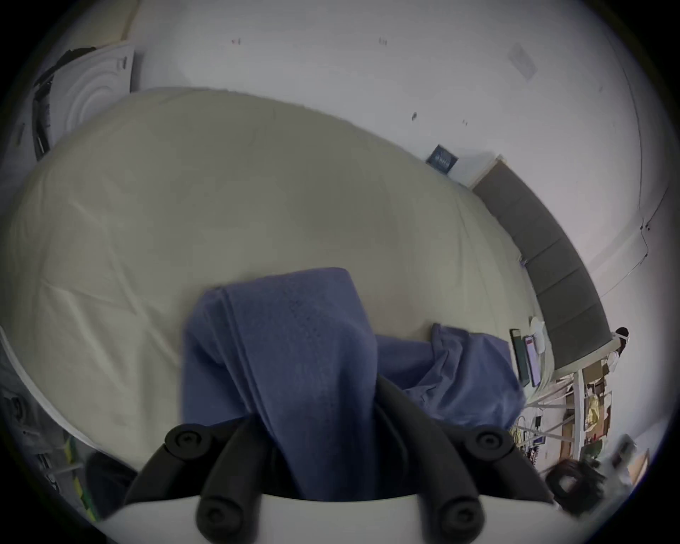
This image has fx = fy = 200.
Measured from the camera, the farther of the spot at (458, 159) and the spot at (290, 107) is the spot at (458, 159).
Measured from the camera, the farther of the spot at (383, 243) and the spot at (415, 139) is the spot at (415, 139).
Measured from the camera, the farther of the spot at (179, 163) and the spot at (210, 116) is the spot at (210, 116).
